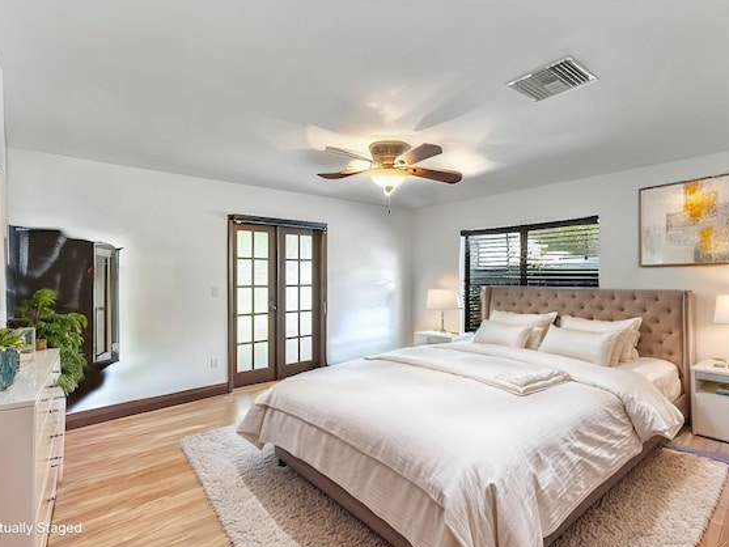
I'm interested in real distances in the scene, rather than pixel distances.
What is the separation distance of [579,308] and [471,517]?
3.19m

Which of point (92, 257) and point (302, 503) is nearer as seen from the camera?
point (302, 503)

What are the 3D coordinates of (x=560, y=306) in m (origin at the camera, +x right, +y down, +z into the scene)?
(2.12, 0.36, 4.15)

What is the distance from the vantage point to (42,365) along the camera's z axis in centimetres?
217

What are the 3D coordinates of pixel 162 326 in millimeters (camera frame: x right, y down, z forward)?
(-2064, 546, 4133)

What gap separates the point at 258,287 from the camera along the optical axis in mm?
4900

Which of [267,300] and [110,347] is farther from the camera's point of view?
[267,300]

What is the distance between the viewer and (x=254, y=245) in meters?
4.86

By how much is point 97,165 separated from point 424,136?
3082mm

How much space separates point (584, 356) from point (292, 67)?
3.13m

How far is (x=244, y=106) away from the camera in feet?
8.31

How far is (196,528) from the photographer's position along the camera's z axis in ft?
7.15

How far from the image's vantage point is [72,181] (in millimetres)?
3676

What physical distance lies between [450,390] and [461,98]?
176 cm

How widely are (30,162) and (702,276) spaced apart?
19.5 feet

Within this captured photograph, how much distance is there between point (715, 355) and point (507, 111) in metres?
2.92

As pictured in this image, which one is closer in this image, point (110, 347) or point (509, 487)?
point (509, 487)

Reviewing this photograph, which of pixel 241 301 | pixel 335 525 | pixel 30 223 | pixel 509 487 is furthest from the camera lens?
pixel 241 301

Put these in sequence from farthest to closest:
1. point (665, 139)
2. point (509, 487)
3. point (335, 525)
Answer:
point (665, 139) → point (335, 525) → point (509, 487)

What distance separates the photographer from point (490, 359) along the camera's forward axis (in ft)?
10.5

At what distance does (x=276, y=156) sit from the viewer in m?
3.54

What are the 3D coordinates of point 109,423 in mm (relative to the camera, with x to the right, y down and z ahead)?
(-2346, 1383, 3723)

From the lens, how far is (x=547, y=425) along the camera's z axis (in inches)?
74.7
